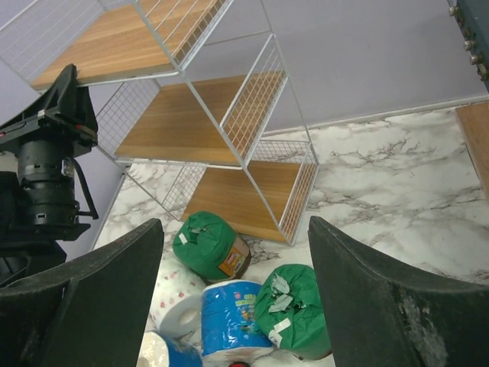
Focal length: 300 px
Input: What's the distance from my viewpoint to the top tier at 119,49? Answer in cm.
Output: approximately 36.6 cm
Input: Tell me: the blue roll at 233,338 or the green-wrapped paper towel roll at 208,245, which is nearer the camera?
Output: the blue roll
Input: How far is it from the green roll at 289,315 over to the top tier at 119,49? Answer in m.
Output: approximately 0.404 m
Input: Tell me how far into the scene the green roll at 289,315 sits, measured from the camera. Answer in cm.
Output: approximately 39.9 cm
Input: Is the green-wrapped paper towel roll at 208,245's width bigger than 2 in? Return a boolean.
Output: true
